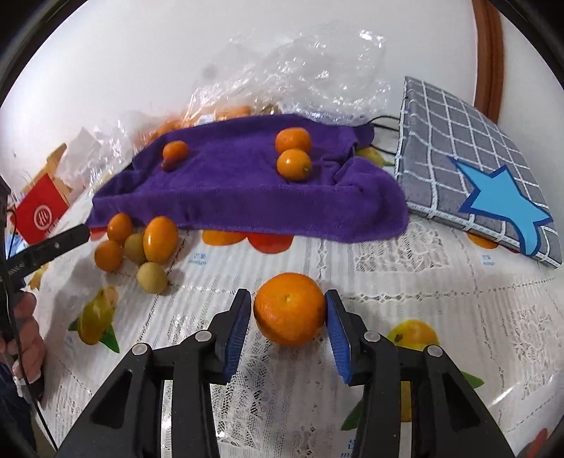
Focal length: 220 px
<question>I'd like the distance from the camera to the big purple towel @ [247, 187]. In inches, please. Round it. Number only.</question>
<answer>6</answer>
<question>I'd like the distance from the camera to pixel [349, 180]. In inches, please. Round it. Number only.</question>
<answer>6</answer>
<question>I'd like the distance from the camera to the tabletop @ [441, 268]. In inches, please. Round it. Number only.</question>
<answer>5</answer>
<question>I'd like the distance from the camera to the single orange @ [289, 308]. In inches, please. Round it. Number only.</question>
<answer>4</answer>
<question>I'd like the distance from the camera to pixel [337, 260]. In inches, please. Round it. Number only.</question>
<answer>6</answer>
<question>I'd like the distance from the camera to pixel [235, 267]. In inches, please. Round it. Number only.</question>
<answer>6</answer>
